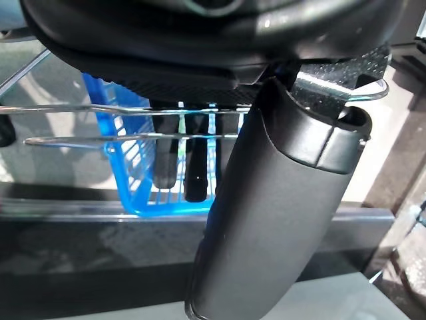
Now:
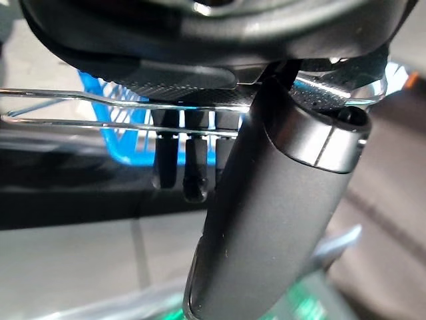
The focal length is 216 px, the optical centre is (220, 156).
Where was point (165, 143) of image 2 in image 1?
moved
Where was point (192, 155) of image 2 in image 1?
moved
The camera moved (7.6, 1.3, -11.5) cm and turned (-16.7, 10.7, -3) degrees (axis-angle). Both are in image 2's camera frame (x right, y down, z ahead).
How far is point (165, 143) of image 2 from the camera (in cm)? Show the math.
Match in image 1: it moved, so can't triangulate
Estimated depth ~ 14.5 cm
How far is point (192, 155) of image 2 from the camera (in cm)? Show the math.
Match in image 1: it moved, so can't triangulate
Estimated depth ~ 15.9 cm
